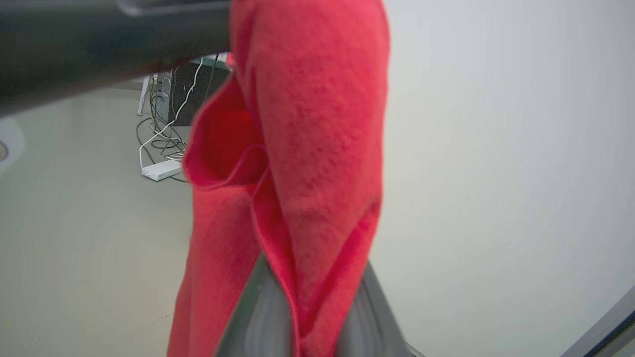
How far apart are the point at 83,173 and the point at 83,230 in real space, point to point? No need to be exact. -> 16 in
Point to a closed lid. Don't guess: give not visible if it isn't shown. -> not visible
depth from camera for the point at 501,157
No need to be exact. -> 19 in
